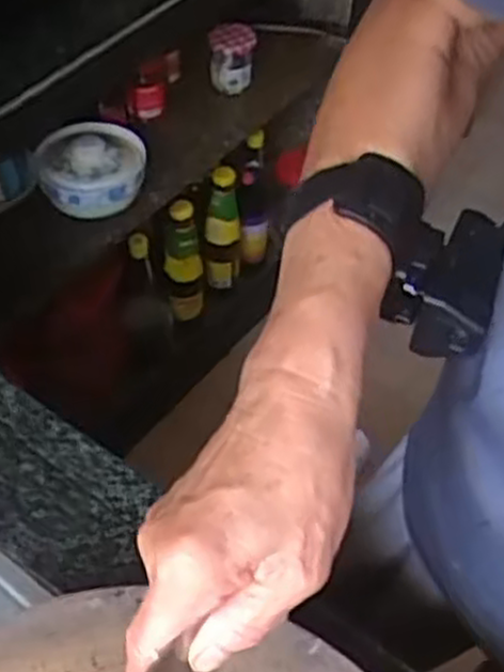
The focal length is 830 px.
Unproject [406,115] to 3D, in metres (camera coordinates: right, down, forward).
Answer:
(0.065, -0.092, 0.372)

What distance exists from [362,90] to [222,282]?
1215 mm

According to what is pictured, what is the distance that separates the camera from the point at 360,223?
0.347 metres

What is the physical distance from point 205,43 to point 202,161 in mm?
191

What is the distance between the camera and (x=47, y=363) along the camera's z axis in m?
1.297

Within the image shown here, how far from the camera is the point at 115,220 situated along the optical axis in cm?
117.3

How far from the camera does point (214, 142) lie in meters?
1.310

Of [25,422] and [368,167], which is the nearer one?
[368,167]

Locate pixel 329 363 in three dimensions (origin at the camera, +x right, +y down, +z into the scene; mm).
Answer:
(29, 11, 316)

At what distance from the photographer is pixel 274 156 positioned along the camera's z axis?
1.571 m

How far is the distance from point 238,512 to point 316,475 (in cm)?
3.1

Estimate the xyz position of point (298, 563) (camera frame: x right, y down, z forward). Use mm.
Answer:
(17, 83, 295)

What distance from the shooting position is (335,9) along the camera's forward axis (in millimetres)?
1381

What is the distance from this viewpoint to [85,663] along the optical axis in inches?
15.29

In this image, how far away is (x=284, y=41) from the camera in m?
1.363

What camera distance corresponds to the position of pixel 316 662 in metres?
0.396

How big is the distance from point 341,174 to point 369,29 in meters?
0.078

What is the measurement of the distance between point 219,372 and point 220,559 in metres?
1.321

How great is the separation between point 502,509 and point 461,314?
0.338 ft
